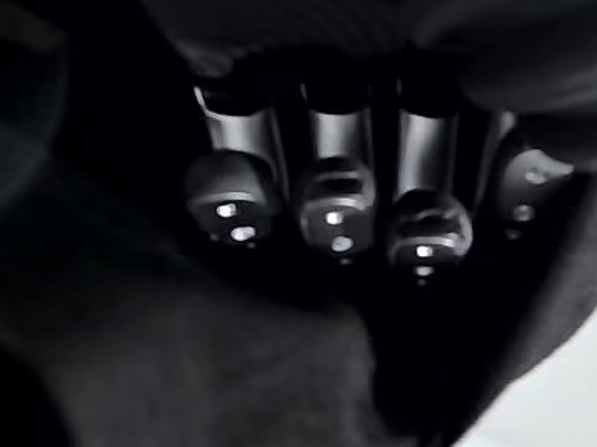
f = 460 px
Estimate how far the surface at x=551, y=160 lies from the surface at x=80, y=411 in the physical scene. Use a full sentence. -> The distance of the surface at x=80, y=411 from the surface at x=551, y=160 is about 8.9 centimeters.
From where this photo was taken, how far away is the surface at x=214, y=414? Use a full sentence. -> The surface at x=214, y=414 lies at roughly 8.5 centimeters from the camera.
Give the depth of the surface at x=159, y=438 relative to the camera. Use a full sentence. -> Relative to the camera, the surface at x=159, y=438 sits at a depth of 8.3 centimeters.
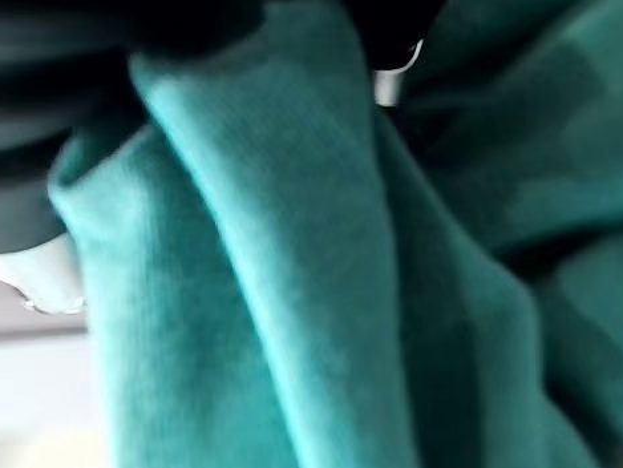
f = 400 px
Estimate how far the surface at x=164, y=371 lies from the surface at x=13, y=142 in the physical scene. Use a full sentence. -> The distance of the surface at x=13, y=142 from the surface at x=164, y=371 is about 4.3 centimeters.
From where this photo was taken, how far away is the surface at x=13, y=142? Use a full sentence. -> The surface at x=13, y=142 lies at roughly 5.7 centimeters from the camera.
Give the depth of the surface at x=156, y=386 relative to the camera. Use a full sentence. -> Relative to the camera, the surface at x=156, y=386 sits at a depth of 5.9 centimeters.
